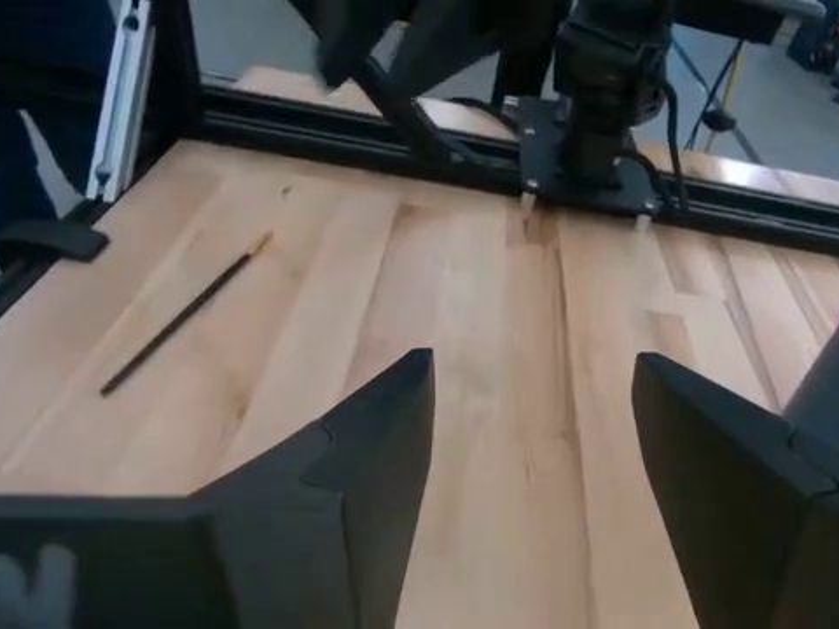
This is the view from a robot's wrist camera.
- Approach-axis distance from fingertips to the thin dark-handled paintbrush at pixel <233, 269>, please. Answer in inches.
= 10.6
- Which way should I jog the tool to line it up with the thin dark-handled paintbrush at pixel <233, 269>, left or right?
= left
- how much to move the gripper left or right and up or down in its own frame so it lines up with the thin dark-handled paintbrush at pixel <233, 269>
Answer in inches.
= 7.2 left, 1.9 down
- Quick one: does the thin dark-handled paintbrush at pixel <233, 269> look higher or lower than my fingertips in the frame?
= higher
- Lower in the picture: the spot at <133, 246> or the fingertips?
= the fingertips
